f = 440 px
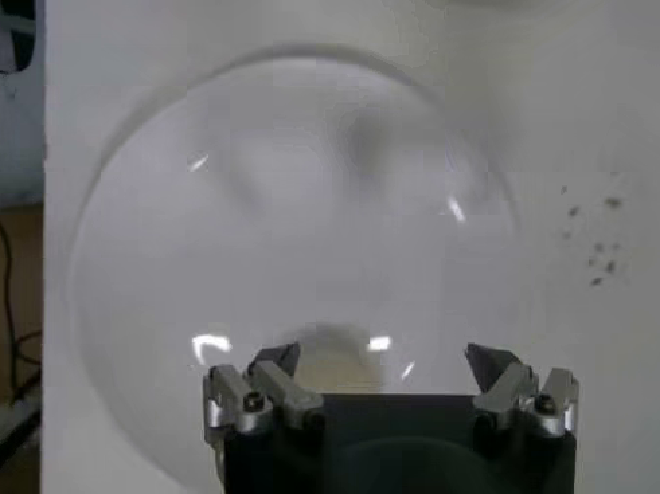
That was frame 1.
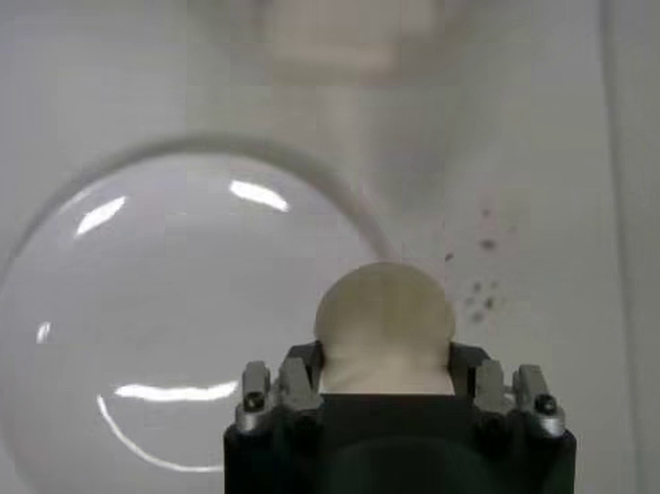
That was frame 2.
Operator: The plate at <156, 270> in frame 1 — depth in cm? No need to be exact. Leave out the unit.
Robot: 32
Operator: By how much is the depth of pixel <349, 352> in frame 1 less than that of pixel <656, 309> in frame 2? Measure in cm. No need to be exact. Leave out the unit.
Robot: 10
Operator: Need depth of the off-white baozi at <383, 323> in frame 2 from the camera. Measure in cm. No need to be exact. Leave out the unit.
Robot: 22
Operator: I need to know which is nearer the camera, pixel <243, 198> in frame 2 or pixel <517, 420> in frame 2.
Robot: pixel <517, 420> in frame 2
